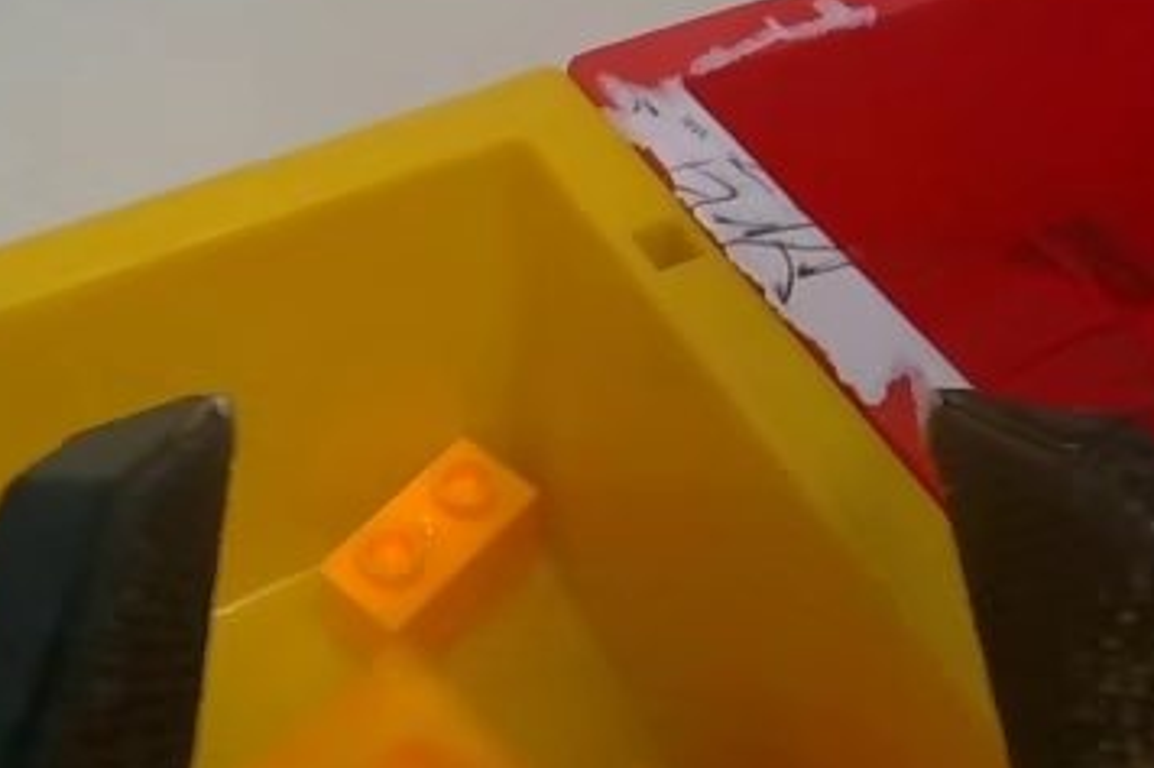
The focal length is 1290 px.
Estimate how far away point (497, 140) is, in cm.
15.9
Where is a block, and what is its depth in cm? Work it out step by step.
Position in the image: (452, 533)
Edge pixels: (367, 613), (517, 476)
Size in pixels = sqrt((517 - 367)^2 + (613 - 476)^2) = 203 px
Actual size: about 3.0 cm
Depth = focal length * actual size / size in pixels = 1290 * 3.0 / 203 = 19.1 cm
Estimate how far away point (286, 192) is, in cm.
15.2
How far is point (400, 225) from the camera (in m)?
0.160
